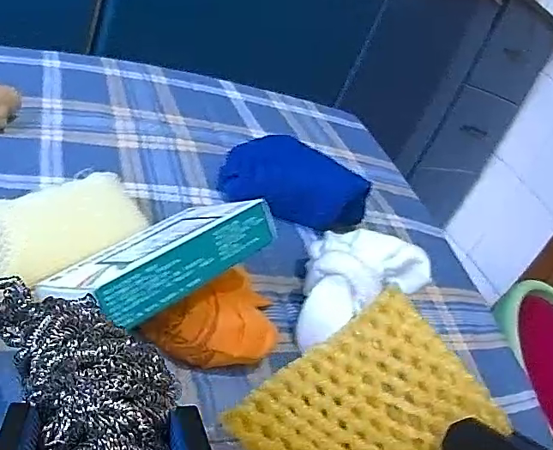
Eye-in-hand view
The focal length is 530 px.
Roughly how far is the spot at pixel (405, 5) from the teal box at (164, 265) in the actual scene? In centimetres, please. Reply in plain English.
Measured point to point, the spot at pixel (405, 5) and the teal box at (164, 265) are 83.7 cm apart.
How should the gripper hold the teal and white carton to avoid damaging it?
Gently, without crushing its sides
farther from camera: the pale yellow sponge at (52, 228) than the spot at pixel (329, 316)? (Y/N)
N
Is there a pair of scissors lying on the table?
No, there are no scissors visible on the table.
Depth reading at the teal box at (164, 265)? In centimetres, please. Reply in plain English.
The depth of the teal box at (164, 265) is 18.5 cm.
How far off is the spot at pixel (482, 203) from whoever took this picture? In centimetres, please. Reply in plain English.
The range from the camera to the spot at pixel (482, 203) is 155.0 cm.
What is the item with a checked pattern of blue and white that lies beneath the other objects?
A plaid tablecloth
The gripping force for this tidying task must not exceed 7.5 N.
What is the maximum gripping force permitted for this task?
7.5 N
